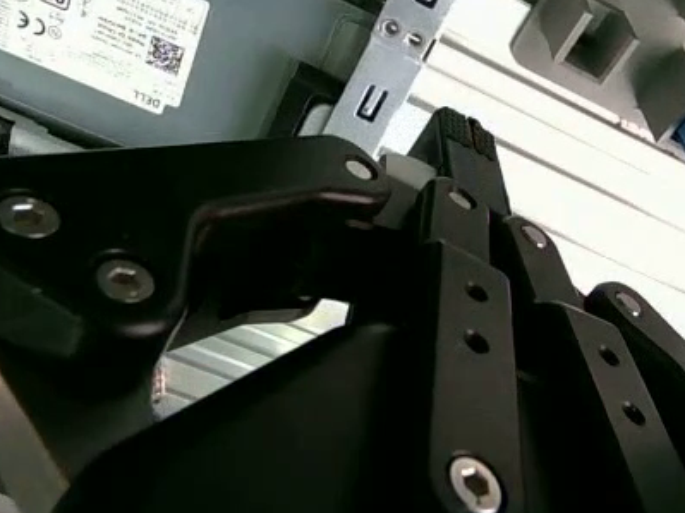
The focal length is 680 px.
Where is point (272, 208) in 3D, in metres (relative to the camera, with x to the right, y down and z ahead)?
(-0.010, -0.007, 0.099)

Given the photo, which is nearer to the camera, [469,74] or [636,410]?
[636,410]

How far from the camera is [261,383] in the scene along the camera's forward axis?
7.7 cm

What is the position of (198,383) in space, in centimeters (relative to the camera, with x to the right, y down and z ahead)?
(-11.1, 9.8, 55.4)

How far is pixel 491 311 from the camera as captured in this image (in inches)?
3.63

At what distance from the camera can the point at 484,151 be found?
148 mm

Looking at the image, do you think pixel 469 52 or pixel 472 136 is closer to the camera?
pixel 472 136

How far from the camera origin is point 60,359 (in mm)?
73

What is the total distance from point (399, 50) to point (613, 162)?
0.816 ft

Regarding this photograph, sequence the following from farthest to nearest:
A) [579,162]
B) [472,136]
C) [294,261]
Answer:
[579,162] > [472,136] > [294,261]

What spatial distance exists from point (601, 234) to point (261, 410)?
0.381m

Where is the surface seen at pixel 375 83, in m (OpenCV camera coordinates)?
(0.009, -0.048, 0.184)

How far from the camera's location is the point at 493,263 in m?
0.121

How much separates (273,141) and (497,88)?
278mm

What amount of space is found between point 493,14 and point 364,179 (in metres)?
0.258

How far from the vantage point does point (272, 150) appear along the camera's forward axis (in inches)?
4.29

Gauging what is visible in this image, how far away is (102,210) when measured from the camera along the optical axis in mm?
83

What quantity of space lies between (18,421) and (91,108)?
0.167 meters

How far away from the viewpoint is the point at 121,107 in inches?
8.56

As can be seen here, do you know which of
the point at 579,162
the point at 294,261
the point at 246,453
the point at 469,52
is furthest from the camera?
the point at 579,162

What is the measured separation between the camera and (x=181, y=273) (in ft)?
0.263

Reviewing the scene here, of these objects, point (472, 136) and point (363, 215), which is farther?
point (472, 136)

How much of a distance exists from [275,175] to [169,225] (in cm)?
2.3
